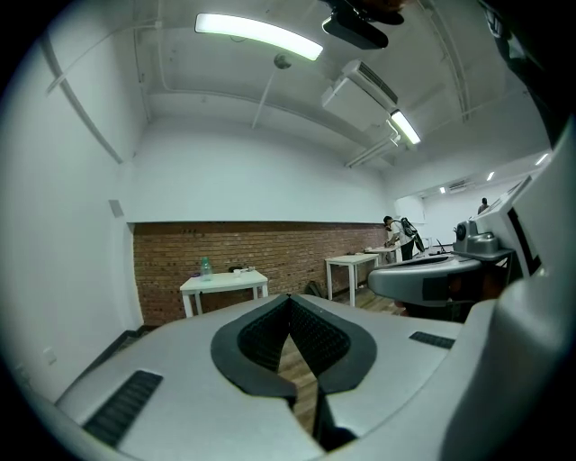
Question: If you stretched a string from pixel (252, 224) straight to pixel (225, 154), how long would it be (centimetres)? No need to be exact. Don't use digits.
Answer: One hundred ten centimetres.

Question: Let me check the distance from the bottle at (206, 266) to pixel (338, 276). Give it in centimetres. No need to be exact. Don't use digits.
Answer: Two hundred twenty-six centimetres.

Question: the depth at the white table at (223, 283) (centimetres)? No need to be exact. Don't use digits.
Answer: One hundred fifteen centimetres.

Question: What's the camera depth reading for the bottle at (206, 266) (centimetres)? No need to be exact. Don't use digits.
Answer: One hundred twenty centimetres.

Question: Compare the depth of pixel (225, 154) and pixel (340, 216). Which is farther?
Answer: Pixel (340, 216).

